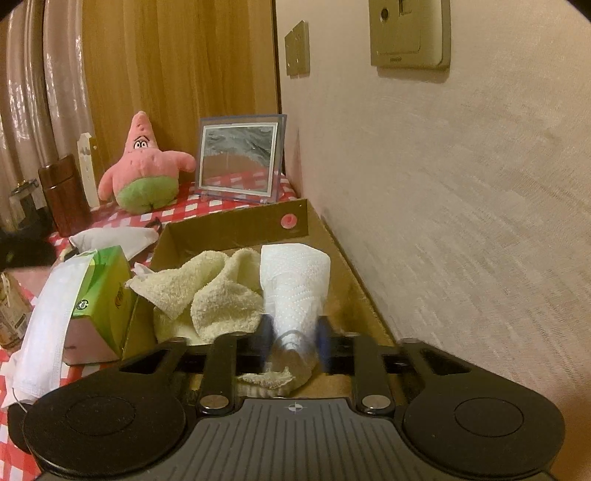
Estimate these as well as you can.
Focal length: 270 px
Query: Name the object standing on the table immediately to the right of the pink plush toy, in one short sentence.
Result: It is a picture frame.
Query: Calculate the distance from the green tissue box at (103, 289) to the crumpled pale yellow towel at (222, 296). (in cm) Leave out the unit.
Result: 15.0
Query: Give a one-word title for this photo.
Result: Tabletop
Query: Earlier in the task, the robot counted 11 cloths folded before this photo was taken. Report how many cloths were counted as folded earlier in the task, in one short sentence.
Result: The robot counted 11 folded cloths.
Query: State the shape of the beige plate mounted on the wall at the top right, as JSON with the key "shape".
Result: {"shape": "rectangular"}
